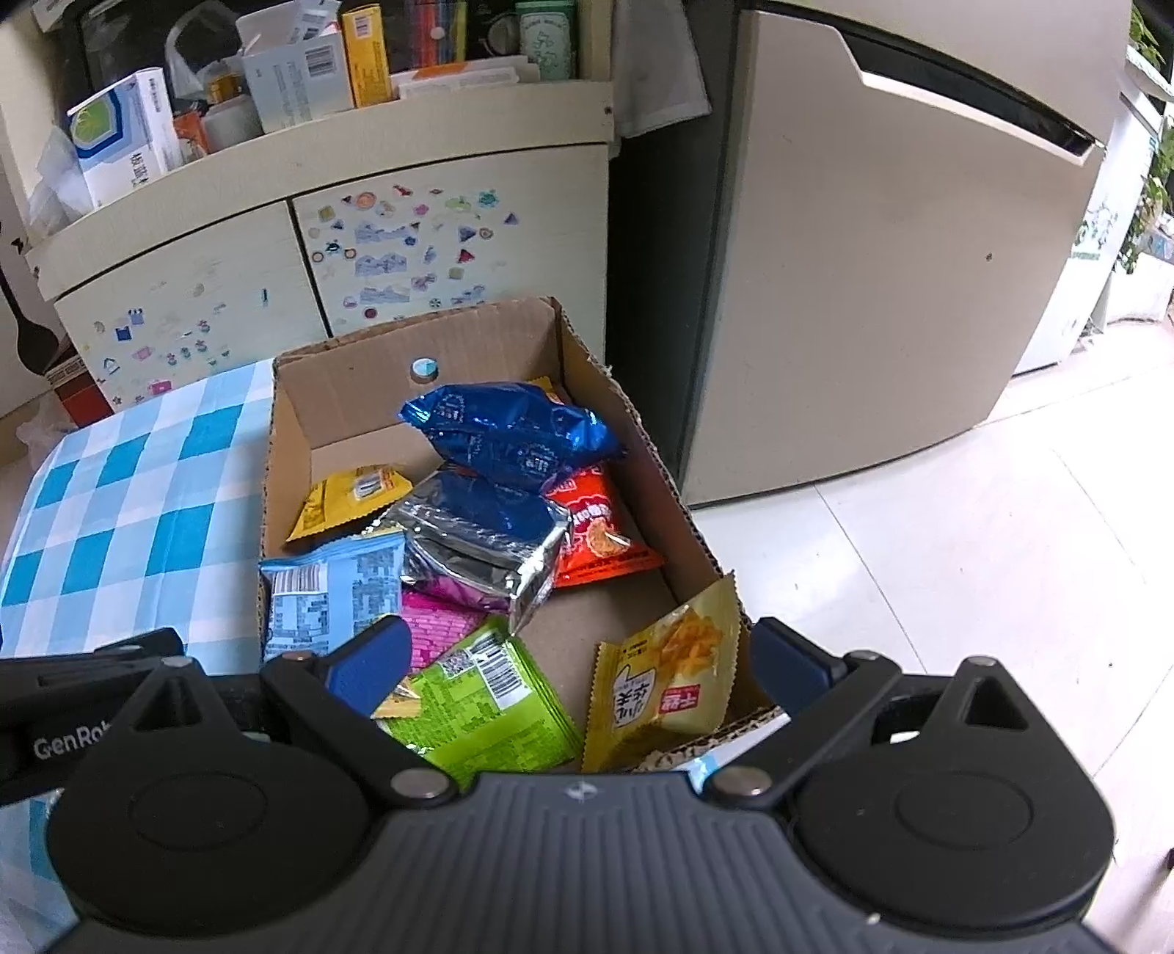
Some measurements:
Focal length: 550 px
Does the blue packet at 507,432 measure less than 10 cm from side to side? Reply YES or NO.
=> YES
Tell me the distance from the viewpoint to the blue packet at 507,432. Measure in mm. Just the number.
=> 236
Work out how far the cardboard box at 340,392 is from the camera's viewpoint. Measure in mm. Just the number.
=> 327
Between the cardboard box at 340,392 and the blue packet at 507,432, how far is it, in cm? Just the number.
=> 15.9
